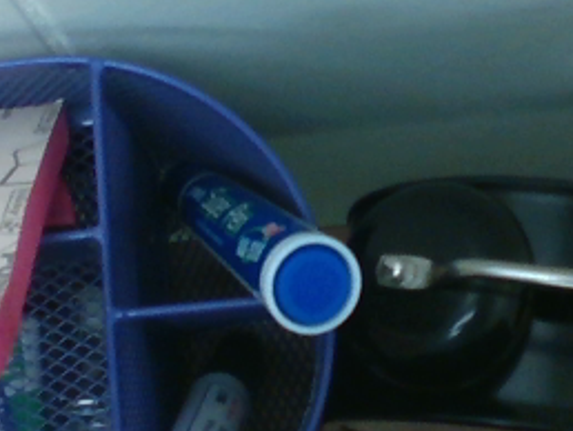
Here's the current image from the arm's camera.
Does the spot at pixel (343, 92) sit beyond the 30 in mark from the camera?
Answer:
Nope
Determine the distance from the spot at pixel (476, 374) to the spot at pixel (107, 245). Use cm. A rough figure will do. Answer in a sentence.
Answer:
The real-world distance between the spot at pixel (476, 374) and the spot at pixel (107, 245) is approximately 8 cm.
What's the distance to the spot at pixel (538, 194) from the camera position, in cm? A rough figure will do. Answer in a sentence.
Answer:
The camera is separated from the spot at pixel (538, 194) by 28 cm.
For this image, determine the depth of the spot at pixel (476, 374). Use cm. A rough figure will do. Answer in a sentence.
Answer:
Relative to the camera, the spot at pixel (476, 374) sits at a depth of 27 cm.
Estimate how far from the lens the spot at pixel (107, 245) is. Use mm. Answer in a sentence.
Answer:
The spot at pixel (107, 245) has a depth from the camera of 274 mm.
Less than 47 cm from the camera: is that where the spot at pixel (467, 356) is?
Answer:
Yep
